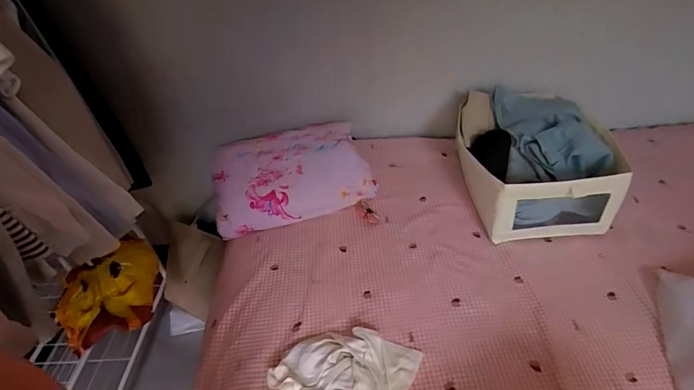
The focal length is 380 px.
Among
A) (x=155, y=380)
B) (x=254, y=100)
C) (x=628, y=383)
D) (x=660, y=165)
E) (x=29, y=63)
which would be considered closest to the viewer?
(x=628, y=383)

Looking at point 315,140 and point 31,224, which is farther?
point 315,140

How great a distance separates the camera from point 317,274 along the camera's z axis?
0.81 metres

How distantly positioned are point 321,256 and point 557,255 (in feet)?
1.71

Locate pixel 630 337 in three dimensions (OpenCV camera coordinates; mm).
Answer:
(515, 259, 682)

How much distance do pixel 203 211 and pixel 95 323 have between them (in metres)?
0.51

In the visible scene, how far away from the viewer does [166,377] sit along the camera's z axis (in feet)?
4.03

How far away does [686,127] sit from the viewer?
4.057 feet

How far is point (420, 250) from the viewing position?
2.771 feet

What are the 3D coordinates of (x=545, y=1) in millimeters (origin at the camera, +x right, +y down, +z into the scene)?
(427, -415, 806)

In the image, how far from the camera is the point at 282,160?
0.96m

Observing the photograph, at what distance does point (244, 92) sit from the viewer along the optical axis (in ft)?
3.12

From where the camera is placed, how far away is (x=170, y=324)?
51.40 inches

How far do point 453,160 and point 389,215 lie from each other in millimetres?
277

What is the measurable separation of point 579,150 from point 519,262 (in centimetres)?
30.4

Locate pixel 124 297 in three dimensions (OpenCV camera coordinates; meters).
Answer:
(-0.648, 0.298, 1.094)

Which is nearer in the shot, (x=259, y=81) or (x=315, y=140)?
(x=259, y=81)

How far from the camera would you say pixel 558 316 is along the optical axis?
0.72 metres

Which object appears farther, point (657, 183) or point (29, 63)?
point (657, 183)

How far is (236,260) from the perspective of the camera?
2.857 feet

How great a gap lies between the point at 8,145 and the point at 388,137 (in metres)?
0.89

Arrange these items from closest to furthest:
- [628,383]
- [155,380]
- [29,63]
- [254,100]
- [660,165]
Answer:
[628,383] → [29,63] → [254,100] → [660,165] → [155,380]

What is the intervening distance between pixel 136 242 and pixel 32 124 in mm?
604
